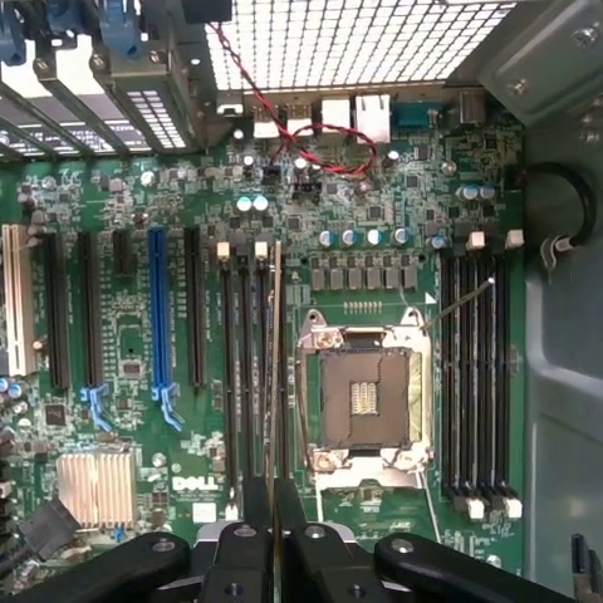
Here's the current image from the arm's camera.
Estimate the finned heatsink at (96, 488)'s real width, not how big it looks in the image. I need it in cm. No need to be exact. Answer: 5
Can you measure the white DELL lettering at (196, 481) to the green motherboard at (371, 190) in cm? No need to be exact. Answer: 20
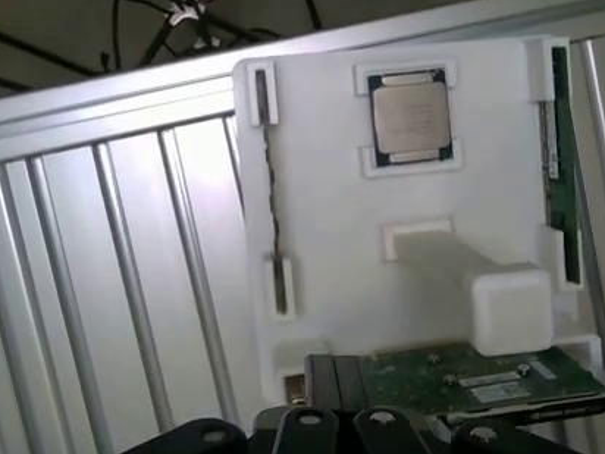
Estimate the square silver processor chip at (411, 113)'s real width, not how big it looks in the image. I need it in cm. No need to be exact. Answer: 4
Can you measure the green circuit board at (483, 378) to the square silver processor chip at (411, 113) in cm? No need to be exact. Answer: 14
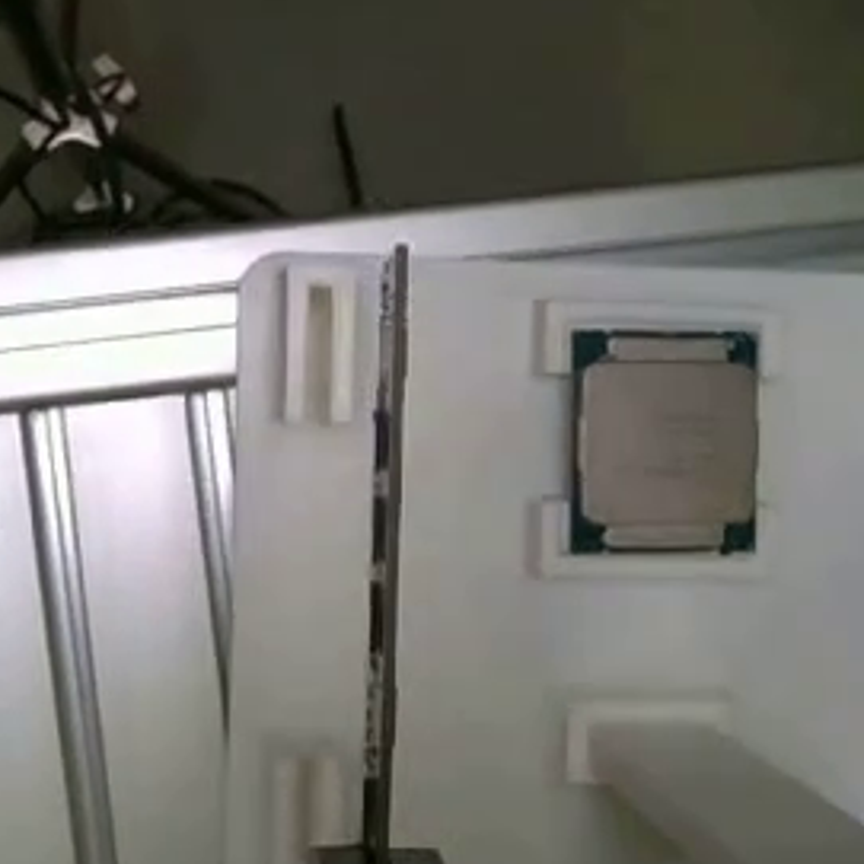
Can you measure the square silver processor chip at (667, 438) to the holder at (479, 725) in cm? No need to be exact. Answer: 8
